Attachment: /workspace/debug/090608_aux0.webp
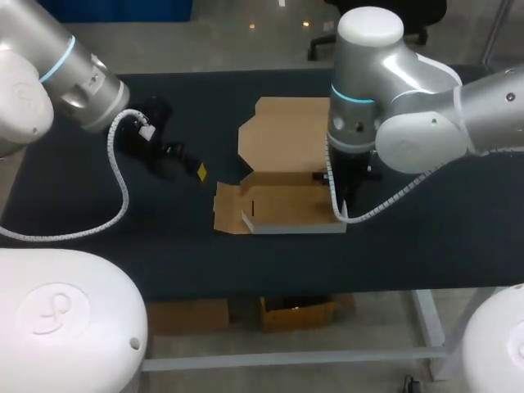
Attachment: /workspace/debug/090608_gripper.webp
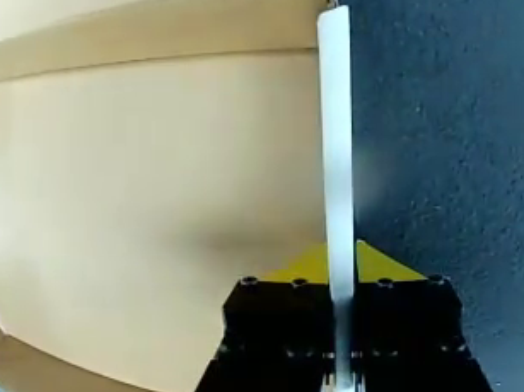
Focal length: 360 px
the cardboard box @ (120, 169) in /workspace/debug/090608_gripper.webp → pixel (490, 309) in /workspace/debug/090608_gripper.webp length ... 13.5 cm
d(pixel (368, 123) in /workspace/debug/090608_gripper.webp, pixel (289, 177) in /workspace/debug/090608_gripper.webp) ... 2.8 cm
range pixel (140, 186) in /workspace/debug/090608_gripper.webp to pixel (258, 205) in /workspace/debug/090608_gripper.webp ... 4.0 cm
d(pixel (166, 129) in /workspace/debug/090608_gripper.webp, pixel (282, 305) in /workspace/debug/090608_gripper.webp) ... 6.2 cm
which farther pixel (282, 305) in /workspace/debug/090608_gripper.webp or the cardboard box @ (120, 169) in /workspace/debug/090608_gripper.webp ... the cardboard box @ (120, 169) in /workspace/debug/090608_gripper.webp
